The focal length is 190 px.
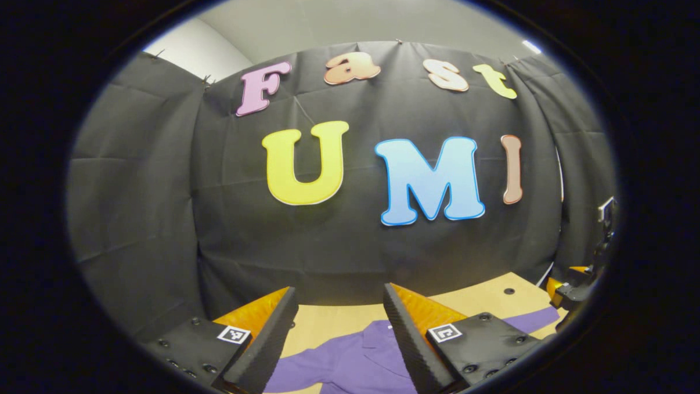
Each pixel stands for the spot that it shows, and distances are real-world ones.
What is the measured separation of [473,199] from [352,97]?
745 millimetres

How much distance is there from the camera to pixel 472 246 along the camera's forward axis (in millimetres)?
625

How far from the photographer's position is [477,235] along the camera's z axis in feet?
2.045

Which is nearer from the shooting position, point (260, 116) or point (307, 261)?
point (307, 261)

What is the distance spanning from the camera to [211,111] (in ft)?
2.616

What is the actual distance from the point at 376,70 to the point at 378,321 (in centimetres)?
131.5

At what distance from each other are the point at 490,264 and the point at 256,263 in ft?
3.527

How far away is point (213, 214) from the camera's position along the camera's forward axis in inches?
28.62

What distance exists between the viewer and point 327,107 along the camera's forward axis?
2.495 feet

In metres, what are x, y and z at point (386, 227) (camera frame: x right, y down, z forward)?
(0.135, 0.127, 0.653)

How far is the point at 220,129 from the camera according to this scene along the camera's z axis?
78.4 cm

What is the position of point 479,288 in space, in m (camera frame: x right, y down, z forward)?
(0.628, 0.487, 0.605)

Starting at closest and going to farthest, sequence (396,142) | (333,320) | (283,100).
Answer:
(333,320) → (396,142) → (283,100)

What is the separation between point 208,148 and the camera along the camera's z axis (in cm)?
77.3

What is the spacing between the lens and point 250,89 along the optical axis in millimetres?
805

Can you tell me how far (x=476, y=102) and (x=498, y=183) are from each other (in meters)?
0.514

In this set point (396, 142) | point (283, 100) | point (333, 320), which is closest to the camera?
point (333, 320)

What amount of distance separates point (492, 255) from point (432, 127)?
71.7 centimetres

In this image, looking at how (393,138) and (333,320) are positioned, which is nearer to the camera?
(333,320)

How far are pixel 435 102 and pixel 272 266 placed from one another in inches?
44.02

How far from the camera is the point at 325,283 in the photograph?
64.8cm

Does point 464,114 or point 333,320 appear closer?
point 333,320

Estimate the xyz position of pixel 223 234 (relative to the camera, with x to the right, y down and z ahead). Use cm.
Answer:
(-60.4, 20.2, 70.9)
